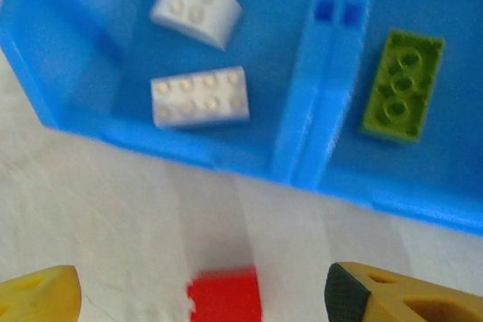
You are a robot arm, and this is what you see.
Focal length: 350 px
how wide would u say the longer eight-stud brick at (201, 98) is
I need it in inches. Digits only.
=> 1.4
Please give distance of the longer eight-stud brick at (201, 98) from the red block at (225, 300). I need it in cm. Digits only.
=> 12.6
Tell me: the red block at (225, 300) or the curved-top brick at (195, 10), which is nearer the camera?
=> red block
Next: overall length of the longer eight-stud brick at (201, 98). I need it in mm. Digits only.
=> 64
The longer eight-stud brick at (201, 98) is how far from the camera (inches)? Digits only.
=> 9.1
